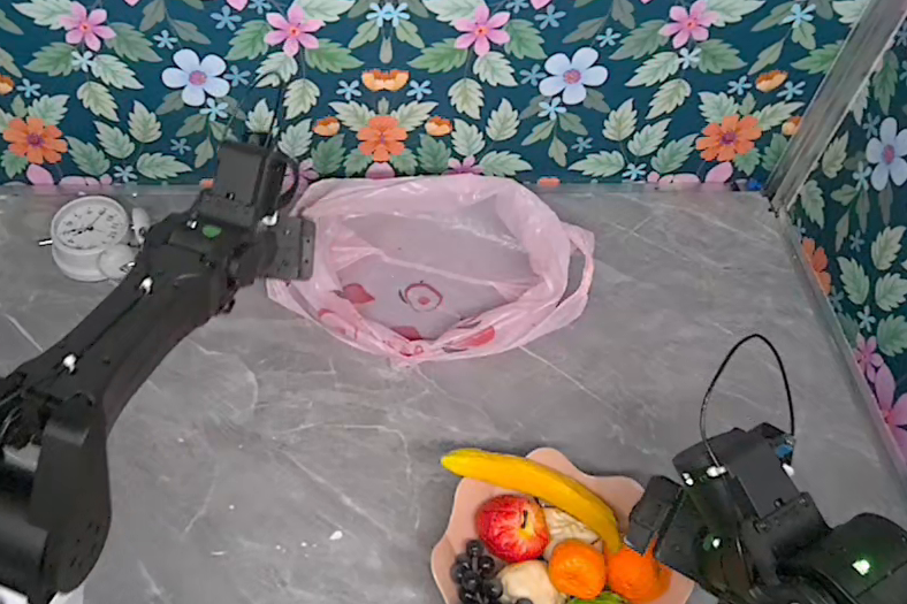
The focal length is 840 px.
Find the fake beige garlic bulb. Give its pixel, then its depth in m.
(530, 578), 0.817 m
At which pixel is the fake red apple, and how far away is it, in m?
(516, 526), 0.841 m
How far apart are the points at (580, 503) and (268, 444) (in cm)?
35.1
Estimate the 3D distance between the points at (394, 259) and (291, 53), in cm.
30.7
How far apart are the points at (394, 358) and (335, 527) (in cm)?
21.2
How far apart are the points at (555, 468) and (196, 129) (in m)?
0.66
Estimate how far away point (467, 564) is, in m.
0.84
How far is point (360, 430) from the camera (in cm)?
97.9
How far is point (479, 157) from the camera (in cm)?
122.4
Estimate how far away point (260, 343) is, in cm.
106.3
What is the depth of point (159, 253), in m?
0.65
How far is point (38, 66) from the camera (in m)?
1.10
